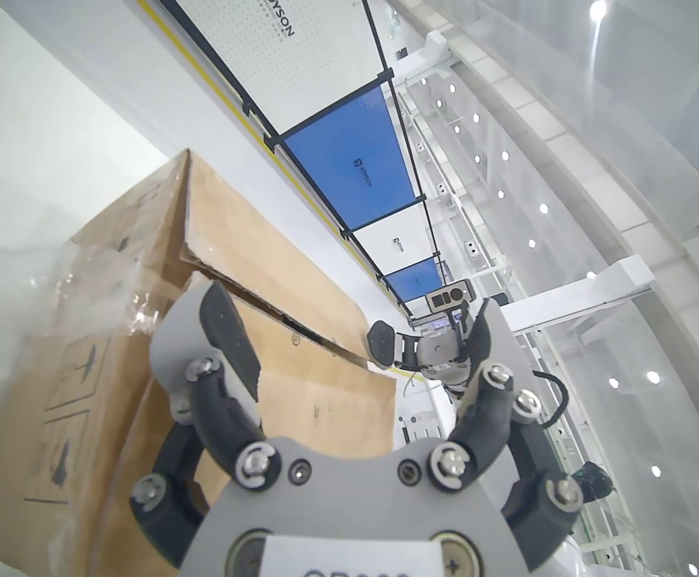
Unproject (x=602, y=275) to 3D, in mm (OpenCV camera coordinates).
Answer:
(5663, -296, 5714)

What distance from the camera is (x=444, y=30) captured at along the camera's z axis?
8.78m

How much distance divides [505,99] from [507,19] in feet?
8.65

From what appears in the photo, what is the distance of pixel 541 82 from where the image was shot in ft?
23.51

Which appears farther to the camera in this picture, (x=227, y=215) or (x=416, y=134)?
(x=416, y=134)

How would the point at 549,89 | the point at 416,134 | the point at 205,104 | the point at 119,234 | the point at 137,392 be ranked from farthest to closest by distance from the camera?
the point at 416,134
the point at 549,89
the point at 205,104
the point at 119,234
the point at 137,392

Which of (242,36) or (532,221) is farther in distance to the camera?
(532,221)

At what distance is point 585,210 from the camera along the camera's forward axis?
6.62 m

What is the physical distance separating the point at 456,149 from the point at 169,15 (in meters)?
10.28

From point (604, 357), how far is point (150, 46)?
1059.2cm

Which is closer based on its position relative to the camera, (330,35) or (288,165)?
(330,35)

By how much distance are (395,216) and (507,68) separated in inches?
356.50

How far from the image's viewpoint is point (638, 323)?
578.2 centimetres

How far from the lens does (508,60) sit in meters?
7.92

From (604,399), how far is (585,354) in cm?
138.5

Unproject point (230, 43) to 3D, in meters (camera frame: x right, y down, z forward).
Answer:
(-0.818, -1.589, 1.586)

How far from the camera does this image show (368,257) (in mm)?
3935

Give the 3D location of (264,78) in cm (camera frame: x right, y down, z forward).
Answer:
(-66.1, -150.4, 179.3)

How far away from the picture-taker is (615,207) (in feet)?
19.57

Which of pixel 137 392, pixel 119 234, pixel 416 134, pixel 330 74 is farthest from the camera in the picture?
pixel 416 134

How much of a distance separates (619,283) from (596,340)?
2807 millimetres

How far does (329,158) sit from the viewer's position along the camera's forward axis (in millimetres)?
2438

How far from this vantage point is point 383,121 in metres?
2.23
